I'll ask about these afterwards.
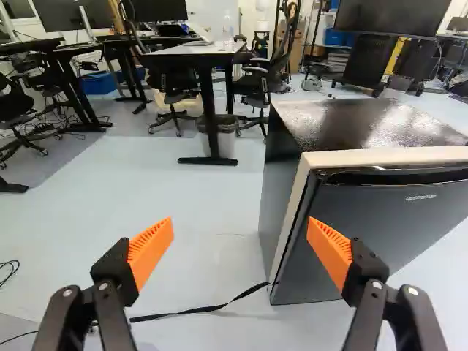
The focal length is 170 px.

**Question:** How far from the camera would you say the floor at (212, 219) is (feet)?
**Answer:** 3.7

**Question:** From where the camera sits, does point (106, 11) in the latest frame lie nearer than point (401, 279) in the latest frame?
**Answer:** No

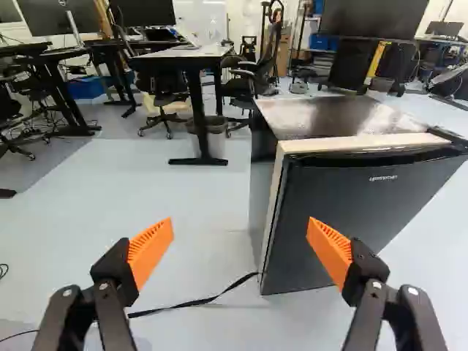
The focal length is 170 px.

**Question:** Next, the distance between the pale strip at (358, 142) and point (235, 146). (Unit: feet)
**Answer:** 5.0

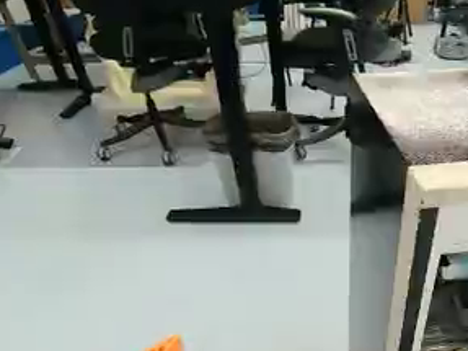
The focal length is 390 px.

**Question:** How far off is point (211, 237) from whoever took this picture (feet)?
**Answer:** 5.1

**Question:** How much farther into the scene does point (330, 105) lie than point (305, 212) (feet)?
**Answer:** 3.4

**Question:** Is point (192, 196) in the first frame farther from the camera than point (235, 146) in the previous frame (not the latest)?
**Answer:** No

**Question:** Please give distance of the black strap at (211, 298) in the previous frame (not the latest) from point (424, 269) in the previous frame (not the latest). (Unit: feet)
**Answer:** 3.8

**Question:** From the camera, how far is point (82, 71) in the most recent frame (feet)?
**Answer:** 9.7

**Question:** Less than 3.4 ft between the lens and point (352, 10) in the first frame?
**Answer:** No

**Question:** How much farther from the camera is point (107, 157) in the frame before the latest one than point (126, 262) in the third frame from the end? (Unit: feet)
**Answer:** 5.0

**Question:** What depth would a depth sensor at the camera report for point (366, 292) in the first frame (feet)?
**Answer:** 0.3

